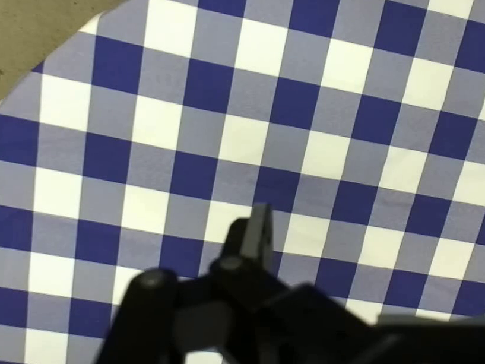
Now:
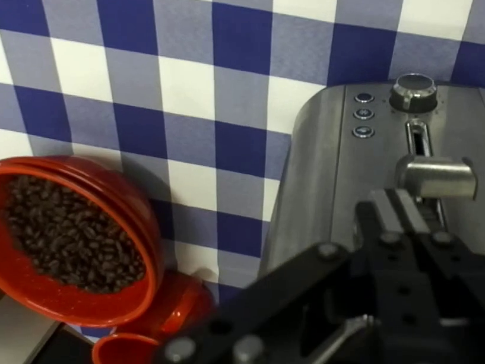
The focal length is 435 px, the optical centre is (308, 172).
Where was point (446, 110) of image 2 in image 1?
out of view
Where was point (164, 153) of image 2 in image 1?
out of view
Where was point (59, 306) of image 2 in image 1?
out of view
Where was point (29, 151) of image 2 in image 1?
out of view
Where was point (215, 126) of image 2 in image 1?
out of view
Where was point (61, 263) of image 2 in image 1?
out of view
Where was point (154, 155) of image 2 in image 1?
out of view
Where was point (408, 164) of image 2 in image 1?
out of view
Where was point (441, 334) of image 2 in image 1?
on the gripper
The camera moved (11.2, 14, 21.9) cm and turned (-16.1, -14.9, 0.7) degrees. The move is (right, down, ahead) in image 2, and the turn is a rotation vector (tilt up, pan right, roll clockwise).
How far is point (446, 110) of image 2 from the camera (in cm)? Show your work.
Same point in image 1: out of view, so can't triangulate
Depth ≈ 24.7 cm
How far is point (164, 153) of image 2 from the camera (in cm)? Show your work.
Same point in image 1: out of view, so can't triangulate
Depth ≈ 36.2 cm
